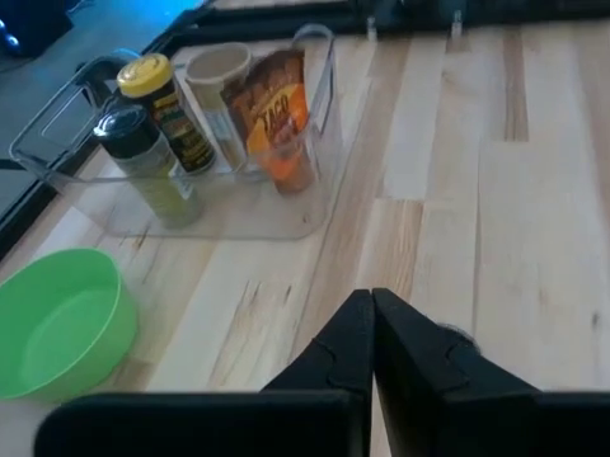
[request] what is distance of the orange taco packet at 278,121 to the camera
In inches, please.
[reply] Roughly 13.7 in.
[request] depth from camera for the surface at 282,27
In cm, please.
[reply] Roughly 59.7 cm.
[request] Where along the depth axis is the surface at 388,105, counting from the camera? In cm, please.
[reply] Roughly 44.4 cm.
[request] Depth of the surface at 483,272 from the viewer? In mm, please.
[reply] Roughly 293 mm.
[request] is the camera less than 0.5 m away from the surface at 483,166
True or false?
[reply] True.
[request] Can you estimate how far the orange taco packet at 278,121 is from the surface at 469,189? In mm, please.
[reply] Roughly 172 mm.
